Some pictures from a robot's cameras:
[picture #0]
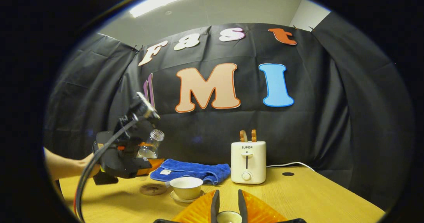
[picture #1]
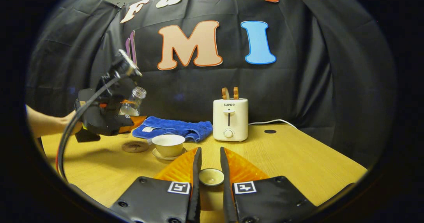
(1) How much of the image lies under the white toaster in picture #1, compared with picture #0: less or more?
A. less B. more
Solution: B. more
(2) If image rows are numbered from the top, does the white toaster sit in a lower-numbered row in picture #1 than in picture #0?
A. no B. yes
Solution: B. yes
